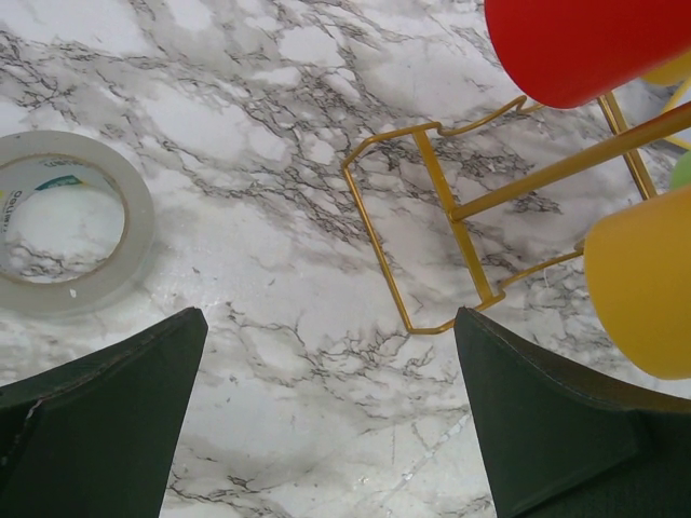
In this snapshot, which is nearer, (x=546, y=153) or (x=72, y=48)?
(x=72, y=48)

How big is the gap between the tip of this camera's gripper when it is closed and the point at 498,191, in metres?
0.178

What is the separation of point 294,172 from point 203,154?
71mm

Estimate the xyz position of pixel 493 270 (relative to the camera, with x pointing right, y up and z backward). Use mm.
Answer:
(134, -6, -391)

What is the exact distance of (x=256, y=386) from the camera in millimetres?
305

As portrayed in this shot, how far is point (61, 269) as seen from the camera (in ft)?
0.909

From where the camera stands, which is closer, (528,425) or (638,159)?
(528,425)

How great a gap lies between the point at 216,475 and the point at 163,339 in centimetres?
21.4

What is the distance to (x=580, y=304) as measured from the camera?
418mm

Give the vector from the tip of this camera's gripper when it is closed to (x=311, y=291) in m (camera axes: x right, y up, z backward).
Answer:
(-0.023, -0.003, -0.182)

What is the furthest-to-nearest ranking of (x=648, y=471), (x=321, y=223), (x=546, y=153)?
(x=546, y=153)
(x=321, y=223)
(x=648, y=471)

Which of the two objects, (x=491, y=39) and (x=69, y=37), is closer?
(x=491, y=39)

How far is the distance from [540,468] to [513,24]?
178 mm

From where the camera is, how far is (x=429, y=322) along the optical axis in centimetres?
36.0

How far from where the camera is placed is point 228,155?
1.077 ft

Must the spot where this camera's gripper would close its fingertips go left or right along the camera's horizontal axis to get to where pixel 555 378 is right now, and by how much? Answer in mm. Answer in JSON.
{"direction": "right", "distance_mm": 48}

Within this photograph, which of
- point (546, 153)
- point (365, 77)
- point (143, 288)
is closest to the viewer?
point (143, 288)

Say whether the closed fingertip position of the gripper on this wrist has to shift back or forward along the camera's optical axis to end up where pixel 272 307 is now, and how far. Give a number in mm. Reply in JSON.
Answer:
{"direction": "forward", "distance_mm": 170}

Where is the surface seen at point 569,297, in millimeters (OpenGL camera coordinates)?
(218, -33, -416)

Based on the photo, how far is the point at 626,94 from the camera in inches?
19.69

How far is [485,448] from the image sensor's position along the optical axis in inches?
4.74

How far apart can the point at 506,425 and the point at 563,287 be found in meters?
0.357

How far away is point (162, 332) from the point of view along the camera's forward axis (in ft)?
0.384

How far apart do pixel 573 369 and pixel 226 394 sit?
257mm

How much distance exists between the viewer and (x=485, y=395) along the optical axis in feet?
0.391

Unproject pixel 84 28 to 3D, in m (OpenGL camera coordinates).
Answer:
(-0.196, 0.175, -0.309)

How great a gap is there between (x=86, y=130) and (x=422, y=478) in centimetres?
36.3
